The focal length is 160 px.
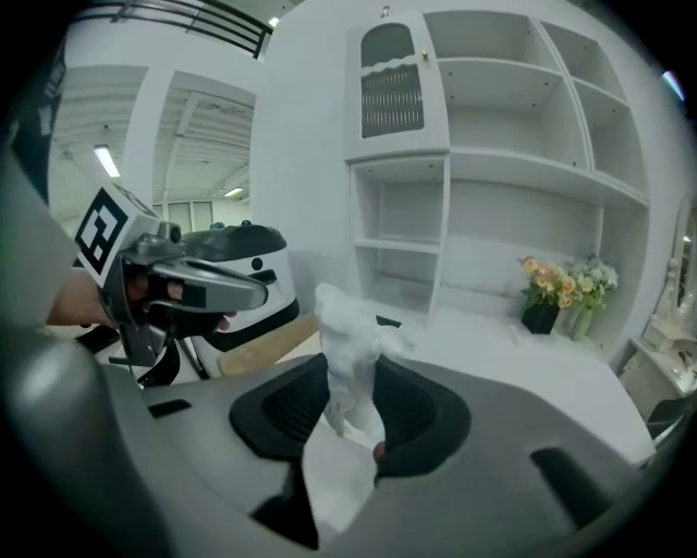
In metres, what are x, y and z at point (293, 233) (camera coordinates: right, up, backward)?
(-0.373, 0.269, -1.028)

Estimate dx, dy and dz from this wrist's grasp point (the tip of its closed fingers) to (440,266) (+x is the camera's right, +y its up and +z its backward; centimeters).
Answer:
(24.6, 7.5, -29.7)

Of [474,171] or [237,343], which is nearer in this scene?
[474,171]

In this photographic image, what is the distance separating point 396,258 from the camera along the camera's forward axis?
702 millimetres

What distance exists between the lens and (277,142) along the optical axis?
3.008 ft

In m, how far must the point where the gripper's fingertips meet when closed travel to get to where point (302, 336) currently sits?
0.526

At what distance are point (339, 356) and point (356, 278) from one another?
1.576 ft

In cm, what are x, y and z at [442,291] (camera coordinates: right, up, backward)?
(37.7, -6.9, -61.8)

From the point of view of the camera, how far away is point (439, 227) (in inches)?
22.47

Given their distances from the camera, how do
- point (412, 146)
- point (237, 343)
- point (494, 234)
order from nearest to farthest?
point (412, 146) → point (494, 234) → point (237, 343)

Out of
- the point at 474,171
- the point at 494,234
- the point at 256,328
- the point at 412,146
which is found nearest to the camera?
the point at 412,146

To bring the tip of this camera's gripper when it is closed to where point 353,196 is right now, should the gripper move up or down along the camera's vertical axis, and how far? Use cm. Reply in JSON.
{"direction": "up", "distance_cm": 29.7}

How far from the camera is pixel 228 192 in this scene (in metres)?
4.558

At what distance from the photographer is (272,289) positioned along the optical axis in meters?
0.727

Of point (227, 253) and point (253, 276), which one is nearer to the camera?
point (227, 253)

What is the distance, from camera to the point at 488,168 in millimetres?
337

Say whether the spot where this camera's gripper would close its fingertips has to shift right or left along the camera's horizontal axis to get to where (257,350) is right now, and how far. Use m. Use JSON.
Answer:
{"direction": "left", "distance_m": 0.300}

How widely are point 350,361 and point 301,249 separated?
0.998 metres

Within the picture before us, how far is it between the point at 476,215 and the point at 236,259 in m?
0.920

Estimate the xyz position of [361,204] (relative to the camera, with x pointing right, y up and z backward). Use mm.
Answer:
(35, 233, -517)

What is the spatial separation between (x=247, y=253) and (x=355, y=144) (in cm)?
55.4

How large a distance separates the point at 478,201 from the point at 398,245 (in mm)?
384

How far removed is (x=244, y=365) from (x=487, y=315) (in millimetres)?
871

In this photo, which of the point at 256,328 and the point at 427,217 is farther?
the point at 256,328

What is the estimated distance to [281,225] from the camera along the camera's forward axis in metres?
1.076

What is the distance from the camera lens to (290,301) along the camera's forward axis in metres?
0.832

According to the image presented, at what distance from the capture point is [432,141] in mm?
311
